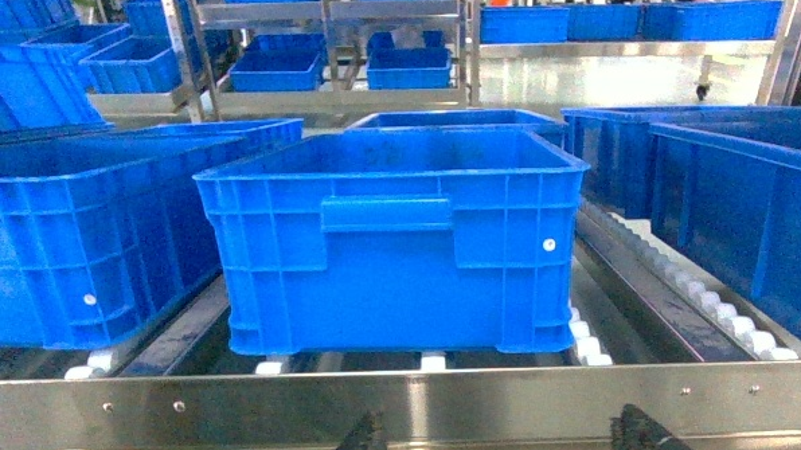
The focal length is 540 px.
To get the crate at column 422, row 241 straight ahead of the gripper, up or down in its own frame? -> down
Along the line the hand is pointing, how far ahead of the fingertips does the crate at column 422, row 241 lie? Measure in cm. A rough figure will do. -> 32 centimeters
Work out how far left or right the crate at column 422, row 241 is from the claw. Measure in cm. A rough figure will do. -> 3 centimeters to the left
